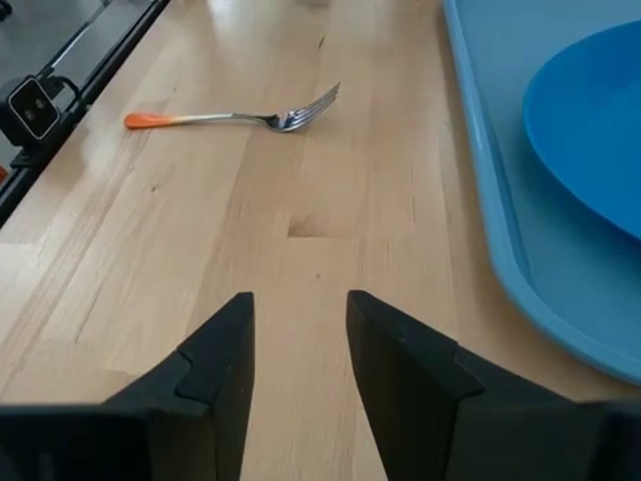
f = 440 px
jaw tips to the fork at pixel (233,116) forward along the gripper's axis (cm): 28.2
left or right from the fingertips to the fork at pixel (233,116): left
